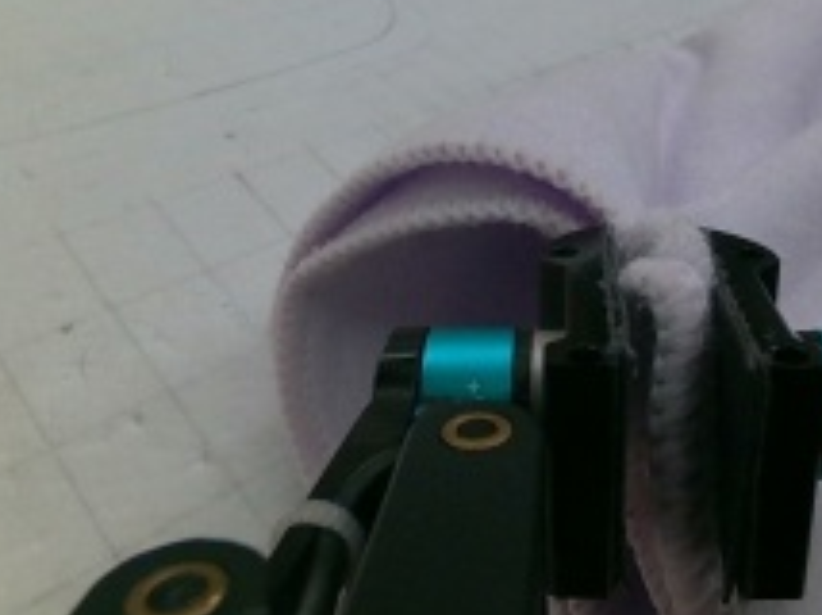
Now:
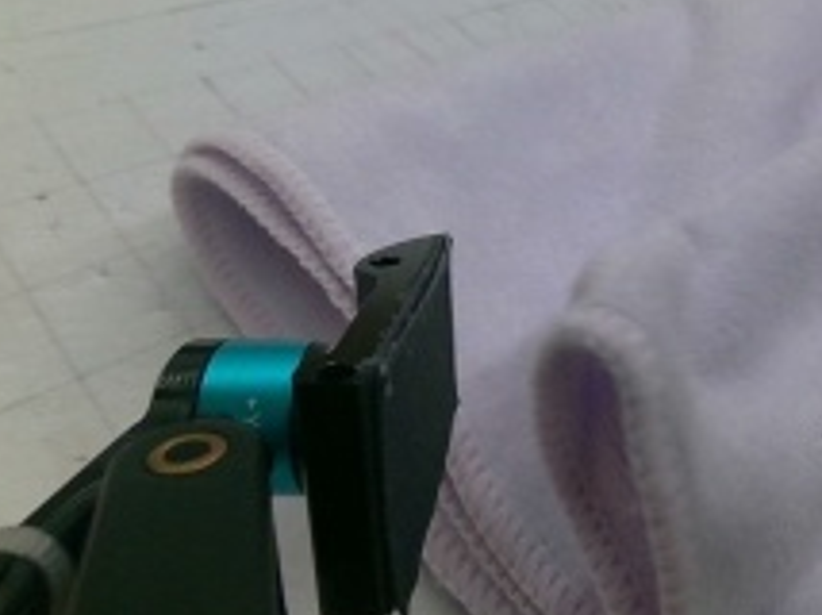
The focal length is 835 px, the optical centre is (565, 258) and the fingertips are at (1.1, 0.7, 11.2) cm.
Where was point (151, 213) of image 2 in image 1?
[188, 341]
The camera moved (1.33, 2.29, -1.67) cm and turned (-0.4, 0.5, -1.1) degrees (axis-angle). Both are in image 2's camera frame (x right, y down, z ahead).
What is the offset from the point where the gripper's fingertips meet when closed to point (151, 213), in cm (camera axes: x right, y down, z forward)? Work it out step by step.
Same point in image 1: (188, 341)
Lens distortion: small
With the camera's turn undone = (188, 341) rotated by (0.4, -0.5, 1.1) degrees = (178, 328)
Parallax in y = 328 - 213 = 115 px
Pixels from centre = 328 - 258 = 70 px
Depth = (focal length · move down - pixels from centre · move ahead) / parallax = (835 · 2.29 - 70 · (-1.67)) / 115 = (1912.15 - (-116.9)) / 115 = 2029.05 / 115 = 17.6 cm
Right of the camera = (x - centre x) · depth / focal length = (151 - 565) · 17.6 / 835 = -8.7 cm
Down from the camera = (y - centre y) · depth / focal length = (213 - 258) · 17.6 / 835 = -0.9 cm
Offset = (right, down, depth) - fingertips = (-8.7, -0.9, 17.6) - (1.1, 0.7, 11.2) = (-9.8, -1.6, 6.4) cm
Is that point where the fingertips would close? no
